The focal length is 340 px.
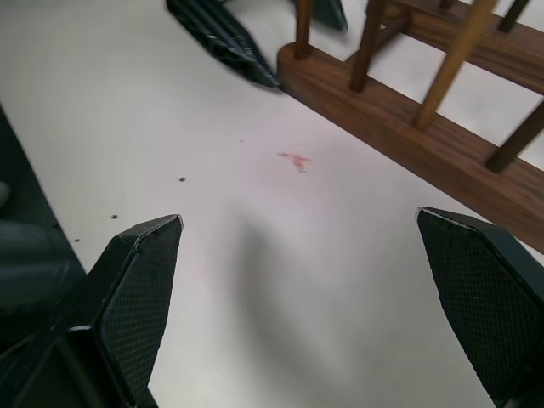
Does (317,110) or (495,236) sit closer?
(495,236)

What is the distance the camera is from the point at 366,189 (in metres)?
0.167

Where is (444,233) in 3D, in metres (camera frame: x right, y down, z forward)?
(0.046, 0.008, 0.086)

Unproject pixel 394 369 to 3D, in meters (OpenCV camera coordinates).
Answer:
(0.047, 0.061, 0.122)

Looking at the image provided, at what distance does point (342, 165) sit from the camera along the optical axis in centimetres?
17.4

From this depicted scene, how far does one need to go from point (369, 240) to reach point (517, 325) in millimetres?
91

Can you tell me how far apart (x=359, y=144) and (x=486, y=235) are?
0.379 ft

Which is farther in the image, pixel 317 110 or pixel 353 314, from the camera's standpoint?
pixel 317 110

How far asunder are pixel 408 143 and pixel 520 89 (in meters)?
0.097

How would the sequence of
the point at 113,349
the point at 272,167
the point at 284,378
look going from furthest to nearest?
the point at 272,167 > the point at 284,378 > the point at 113,349

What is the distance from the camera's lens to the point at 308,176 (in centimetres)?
17.1

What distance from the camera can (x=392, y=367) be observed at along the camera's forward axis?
0.403ft

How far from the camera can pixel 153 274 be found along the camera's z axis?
0.252 ft

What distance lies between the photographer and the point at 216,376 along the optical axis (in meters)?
0.127

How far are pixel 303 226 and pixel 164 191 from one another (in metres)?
0.071

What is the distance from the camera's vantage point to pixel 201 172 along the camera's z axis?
6.77 inches

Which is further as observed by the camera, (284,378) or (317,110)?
(317,110)

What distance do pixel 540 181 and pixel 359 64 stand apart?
3.79 inches

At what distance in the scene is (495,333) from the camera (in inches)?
2.61

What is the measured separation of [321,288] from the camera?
142 millimetres

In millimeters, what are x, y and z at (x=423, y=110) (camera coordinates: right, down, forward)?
(72, -43, 153)

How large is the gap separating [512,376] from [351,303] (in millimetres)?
77

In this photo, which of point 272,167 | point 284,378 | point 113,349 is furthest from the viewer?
point 272,167
